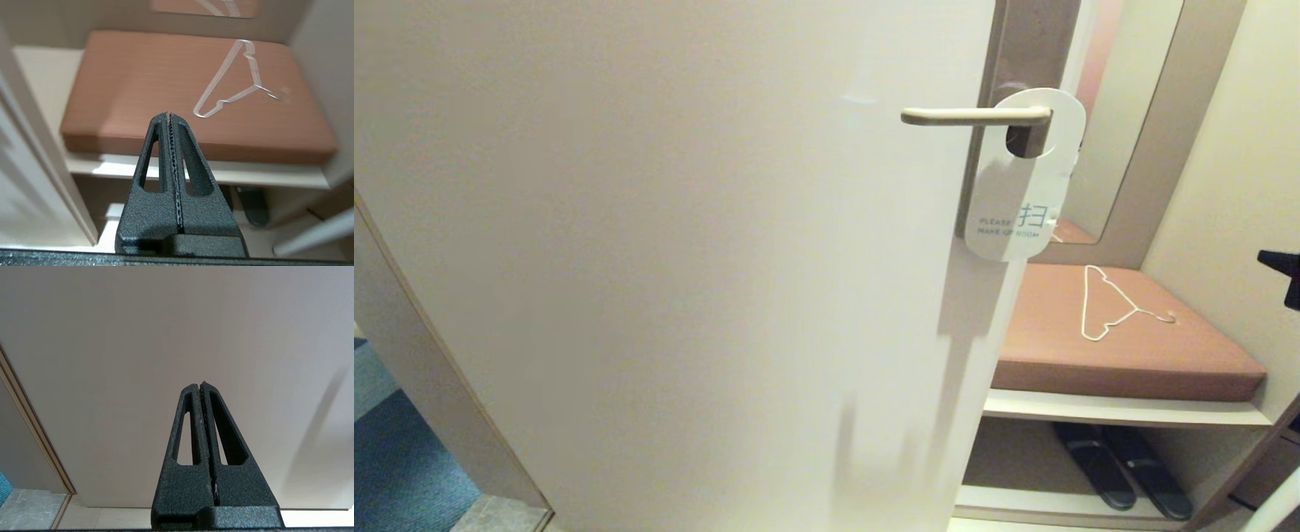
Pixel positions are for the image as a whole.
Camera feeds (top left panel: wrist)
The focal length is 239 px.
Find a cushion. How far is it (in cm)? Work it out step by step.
Position in the image: (144, 89)
Edges: (72, 90), (316, 104)
Apparent span = √((316 − 72)² + (104 − 90)²) = 244 px
True span ≈ 67.4 cm
Depth = focal length × true span ÷ apparent span = 239 × 67.4 ÷ 244 = 66.0 cm
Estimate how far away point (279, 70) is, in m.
0.734
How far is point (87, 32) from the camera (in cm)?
83.4
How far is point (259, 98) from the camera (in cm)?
65.4
